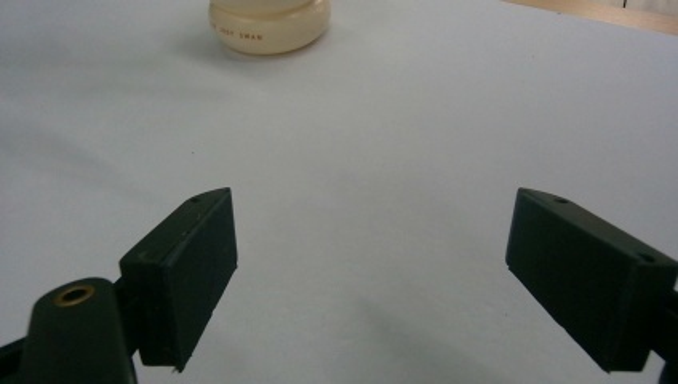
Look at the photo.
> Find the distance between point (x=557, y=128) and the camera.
approximately 9 inches
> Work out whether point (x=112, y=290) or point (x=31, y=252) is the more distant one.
point (x=31, y=252)
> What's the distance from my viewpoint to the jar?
approximately 10 inches
